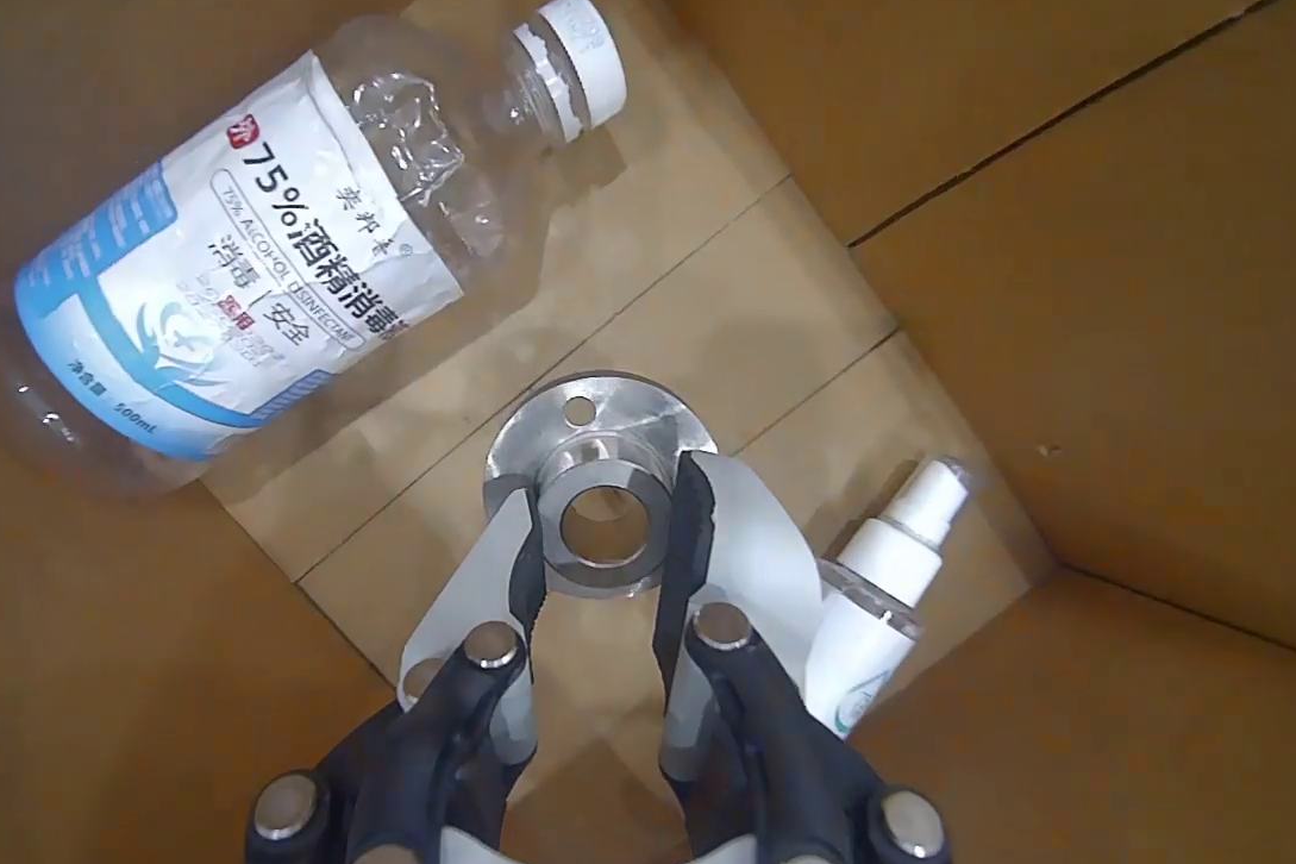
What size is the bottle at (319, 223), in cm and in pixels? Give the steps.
True span ≈ 18.2 cm
Edge pixels: (19, 444), (602, 17)
Span in the image = √((602 − 19)² + (444 − 17)²) = 723 px
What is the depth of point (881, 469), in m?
0.200
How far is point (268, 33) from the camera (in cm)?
14.1
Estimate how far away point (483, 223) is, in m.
0.145
